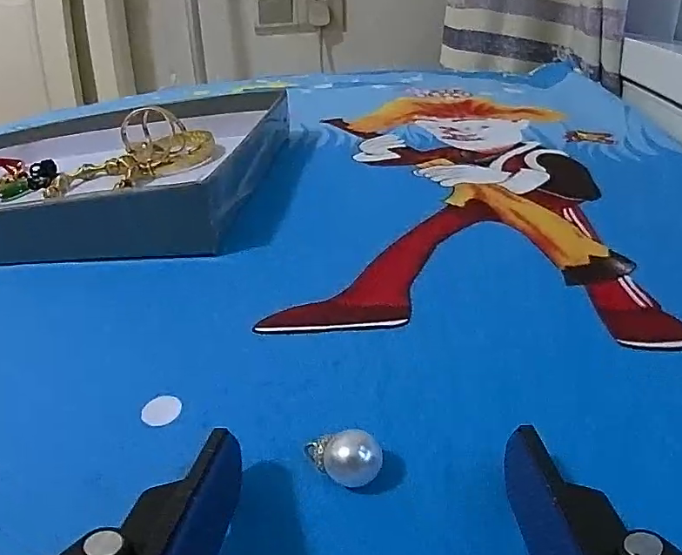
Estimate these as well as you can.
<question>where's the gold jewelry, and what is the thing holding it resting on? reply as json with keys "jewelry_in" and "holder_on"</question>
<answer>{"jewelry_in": "open grey box", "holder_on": "blue cloth"}</answer>
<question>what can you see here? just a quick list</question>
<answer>pearl piece, box of jewelry, cartoon-print cloth, curtain, gripper fingers</answer>
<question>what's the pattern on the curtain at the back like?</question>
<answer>it has wide horizontal stripes, some dark and some light.</answer>
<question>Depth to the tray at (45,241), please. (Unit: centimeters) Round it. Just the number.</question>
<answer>22</answer>
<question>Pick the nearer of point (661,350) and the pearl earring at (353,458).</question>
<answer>pearl earring at (353,458)</answer>
